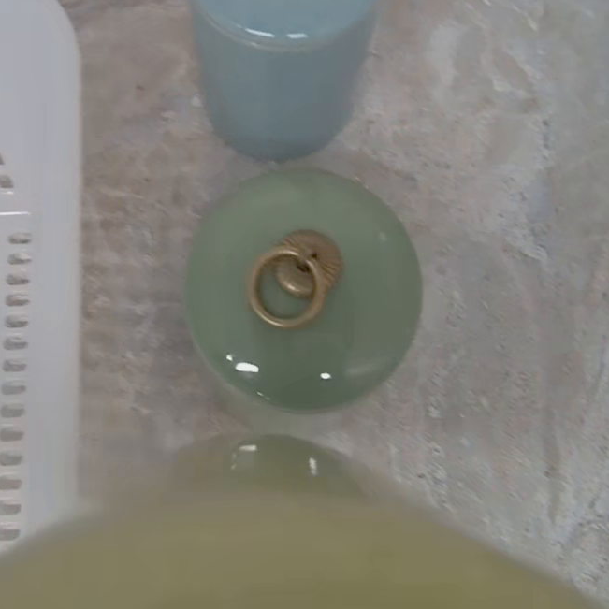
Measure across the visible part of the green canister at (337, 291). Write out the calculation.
Physical size: about 7.8 cm
Edge pixels: (184, 291), (421, 291)
Size in pixels = 421 - 184 = 237 px
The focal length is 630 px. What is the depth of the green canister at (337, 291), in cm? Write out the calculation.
Depth = focal length * physical size / size in pixels = 630 * 7.8 / 237 = 20.7 cm
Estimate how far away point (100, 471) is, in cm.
27.7
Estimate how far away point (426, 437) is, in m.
0.282
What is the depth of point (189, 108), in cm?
32.9
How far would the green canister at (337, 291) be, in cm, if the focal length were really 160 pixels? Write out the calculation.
Depth = focal length * physical size / size in pixels = 160 * 7.8 / 237 = 5.3 cm
